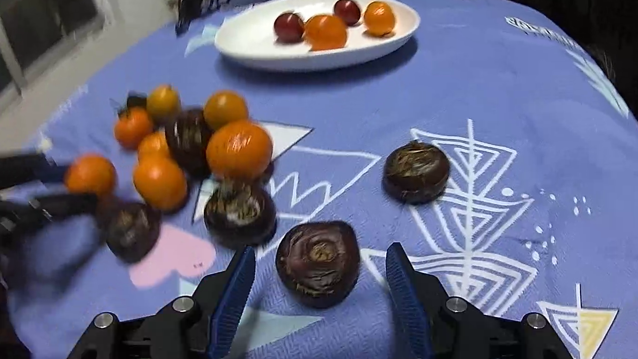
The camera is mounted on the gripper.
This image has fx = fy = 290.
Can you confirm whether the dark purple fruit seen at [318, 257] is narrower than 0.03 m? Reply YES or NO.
NO.
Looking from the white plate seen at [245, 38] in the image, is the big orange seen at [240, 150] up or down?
down
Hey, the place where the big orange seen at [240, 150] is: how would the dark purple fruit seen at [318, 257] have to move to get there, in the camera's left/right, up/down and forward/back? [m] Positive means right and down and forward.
[-0.048, -0.054, 0.039]
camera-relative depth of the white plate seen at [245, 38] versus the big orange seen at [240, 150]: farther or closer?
farther
